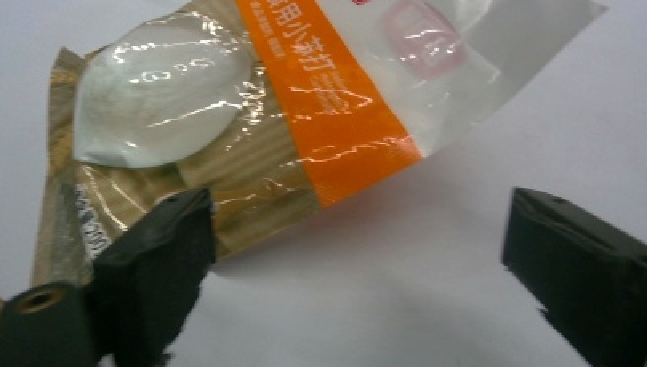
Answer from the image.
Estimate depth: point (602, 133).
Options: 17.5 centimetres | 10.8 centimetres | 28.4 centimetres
17.5 centimetres
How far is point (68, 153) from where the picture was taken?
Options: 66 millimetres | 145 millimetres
145 millimetres
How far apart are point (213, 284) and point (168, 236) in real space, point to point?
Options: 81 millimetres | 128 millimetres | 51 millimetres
81 millimetres
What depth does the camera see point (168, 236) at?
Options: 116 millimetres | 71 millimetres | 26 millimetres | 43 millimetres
71 millimetres
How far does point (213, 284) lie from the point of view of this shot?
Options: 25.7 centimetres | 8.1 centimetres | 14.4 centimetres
14.4 centimetres
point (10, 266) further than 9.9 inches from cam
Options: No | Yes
No
